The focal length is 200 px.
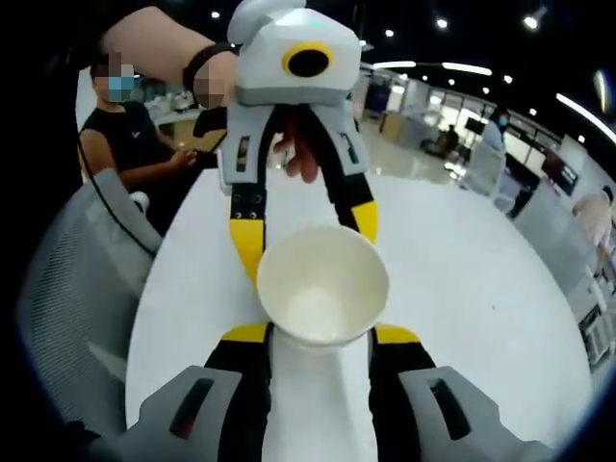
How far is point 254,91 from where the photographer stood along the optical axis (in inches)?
3.95

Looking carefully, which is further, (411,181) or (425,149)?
(425,149)

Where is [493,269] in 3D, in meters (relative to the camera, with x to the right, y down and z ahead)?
(0.425, 0.084, 0.358)

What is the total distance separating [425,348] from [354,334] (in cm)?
20.4

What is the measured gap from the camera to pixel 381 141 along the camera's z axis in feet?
14.369

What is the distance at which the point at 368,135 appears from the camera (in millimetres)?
4657

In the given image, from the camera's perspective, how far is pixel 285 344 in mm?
203

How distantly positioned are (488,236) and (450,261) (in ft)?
0.934

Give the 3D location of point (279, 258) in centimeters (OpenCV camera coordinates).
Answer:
(-2.4, 1.4, 12.3)

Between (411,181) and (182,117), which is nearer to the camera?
(411,181)

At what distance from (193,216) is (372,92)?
18.922 ft

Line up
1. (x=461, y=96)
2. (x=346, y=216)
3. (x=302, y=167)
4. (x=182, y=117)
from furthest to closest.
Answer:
1. (x=461, y=96)
2. (x=182, y=117)
3. (x=302, y=167)
4. (x=346, y=216)

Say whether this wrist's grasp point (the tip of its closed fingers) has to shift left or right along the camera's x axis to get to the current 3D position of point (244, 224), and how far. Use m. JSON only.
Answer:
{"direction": "left", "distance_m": 0.055}

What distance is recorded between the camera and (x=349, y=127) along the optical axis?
0.134m

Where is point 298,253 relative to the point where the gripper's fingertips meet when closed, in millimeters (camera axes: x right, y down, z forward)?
(-24, -43, 5)

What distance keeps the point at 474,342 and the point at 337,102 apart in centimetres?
36.3

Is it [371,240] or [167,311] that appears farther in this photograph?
[167,311]

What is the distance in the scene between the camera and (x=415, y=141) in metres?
4.173

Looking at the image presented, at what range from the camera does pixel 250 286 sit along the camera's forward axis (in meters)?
0.254

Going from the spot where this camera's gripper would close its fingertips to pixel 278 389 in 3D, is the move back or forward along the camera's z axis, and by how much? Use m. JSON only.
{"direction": "forward", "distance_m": 0.034}

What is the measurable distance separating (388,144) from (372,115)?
120.3cm

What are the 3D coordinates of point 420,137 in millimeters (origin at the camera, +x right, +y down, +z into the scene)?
(2444, -2352, 4098)

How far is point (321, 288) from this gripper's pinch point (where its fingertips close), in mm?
25

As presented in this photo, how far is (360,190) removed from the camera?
0.449 feet

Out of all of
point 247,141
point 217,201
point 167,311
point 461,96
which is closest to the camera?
point 247,141

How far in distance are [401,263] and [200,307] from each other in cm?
31.6

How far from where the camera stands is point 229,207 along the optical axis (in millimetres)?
375
